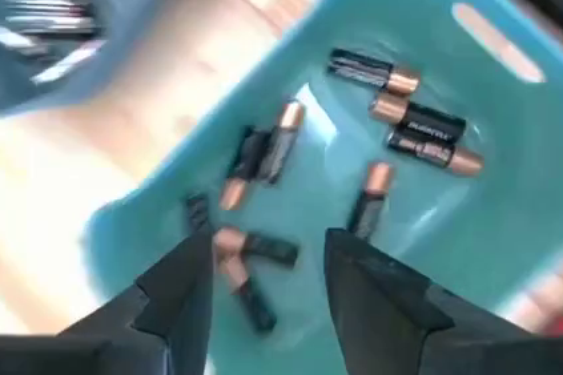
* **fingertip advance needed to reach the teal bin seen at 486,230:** 87 millimeters
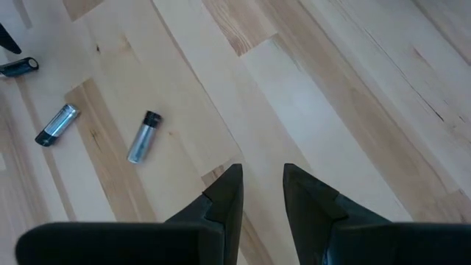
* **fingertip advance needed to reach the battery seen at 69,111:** 139 millimeters
